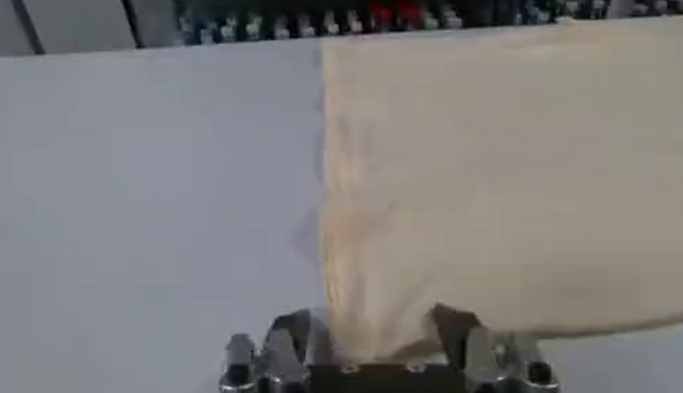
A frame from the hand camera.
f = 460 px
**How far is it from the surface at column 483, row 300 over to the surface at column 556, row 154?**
Best guess: 17.1 centimetres.

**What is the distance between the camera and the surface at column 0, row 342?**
Somewhere near 23.4 centimetres.

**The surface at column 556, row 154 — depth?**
The camera is 35.6 centimetres from the surface at column 556, row 154.

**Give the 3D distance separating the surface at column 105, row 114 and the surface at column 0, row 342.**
It's about 26.6 centimetres.

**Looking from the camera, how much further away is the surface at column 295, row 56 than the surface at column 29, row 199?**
Close to 21.7 centimetres.

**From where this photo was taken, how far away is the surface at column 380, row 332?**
The camera is 22.9 centimetres from the surface at column 380, row 332.

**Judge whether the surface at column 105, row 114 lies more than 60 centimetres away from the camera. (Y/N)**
N

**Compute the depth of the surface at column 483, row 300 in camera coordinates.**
Roughly 24.3 centimetres.

